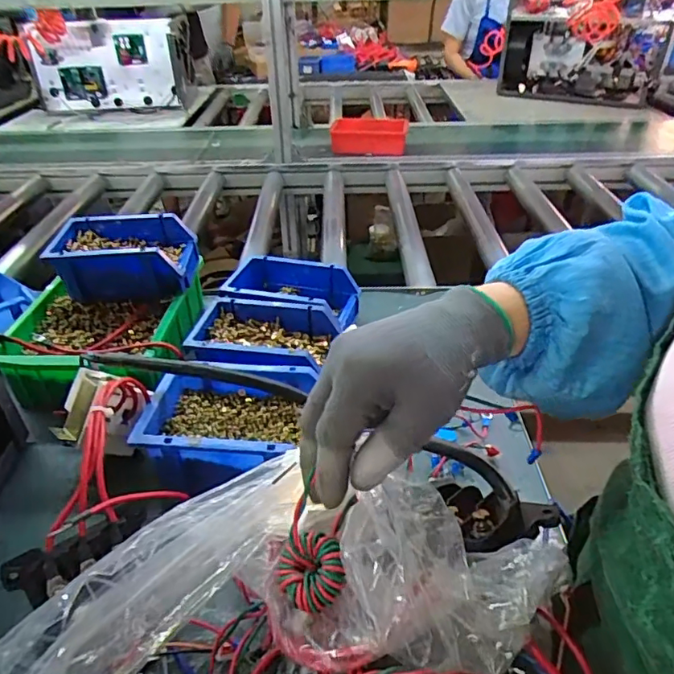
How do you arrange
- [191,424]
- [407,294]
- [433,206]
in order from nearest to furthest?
[191,424] → [407,294] → [433,206]

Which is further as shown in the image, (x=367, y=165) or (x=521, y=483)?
(x=367, y=165)

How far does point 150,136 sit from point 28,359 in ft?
3.45

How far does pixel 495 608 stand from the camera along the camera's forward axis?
0.28 m

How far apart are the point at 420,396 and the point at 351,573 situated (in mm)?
117

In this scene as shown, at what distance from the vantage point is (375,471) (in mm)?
292

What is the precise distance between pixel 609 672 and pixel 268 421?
1.068 feet

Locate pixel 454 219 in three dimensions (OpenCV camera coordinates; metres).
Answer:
(0.467, -0.467, 2.104)

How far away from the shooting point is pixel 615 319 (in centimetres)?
31.5

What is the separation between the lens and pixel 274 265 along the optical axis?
2.381 ft

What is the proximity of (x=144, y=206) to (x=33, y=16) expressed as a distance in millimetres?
547

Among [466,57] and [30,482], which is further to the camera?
[466,57]

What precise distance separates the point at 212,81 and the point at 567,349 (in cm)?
183.0

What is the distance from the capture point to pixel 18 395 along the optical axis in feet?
1.96

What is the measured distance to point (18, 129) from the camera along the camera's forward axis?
4.702ft

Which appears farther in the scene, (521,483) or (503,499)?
(521,483)

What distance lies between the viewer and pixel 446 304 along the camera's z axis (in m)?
0.31

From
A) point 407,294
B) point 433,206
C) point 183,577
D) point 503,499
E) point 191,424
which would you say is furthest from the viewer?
point 433,206

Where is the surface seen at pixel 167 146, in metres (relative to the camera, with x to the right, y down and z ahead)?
(-0.429, -0.482, 1.343)

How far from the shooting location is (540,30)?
1.71 metres

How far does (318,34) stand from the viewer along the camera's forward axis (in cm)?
217.0

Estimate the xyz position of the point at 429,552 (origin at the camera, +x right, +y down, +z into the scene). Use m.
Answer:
(0.056, 0.130, 0.320)

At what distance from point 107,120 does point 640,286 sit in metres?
1.60
